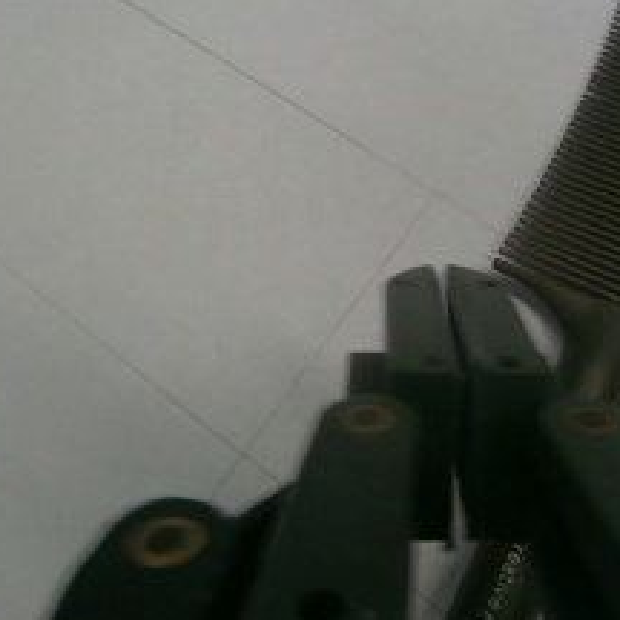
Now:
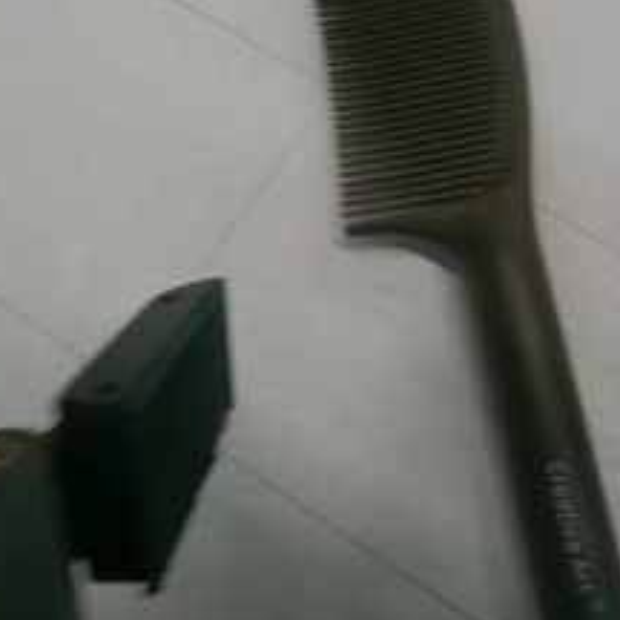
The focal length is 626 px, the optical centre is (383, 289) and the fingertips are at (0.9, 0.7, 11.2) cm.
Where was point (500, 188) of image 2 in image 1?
out of view
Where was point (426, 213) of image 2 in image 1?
[562, 289]
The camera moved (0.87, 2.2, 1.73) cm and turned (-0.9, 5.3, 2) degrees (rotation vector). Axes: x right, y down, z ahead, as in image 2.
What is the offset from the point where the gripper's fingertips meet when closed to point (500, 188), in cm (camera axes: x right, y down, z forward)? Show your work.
In image 1: out of view, so can't triangulate
Estimated depth ≈ 15.1 cm
Right of the camera = (x - centre x) · depth / focal length = (500 - 383) · 15.1 / 626 = 2.8 cm
Down from the camera = (y - centre y) · depth / focal length = (188 - 289) · 15.1 / 626 = -2.4 cm
From the fingertips = (right, down, depth) - fingertips = (2.8, -2.4, 15.1) - (0.9, 0.7, 11.2) = (1.9, -3.1, 3.9) cm
Would closing now pinch that exact spot? no
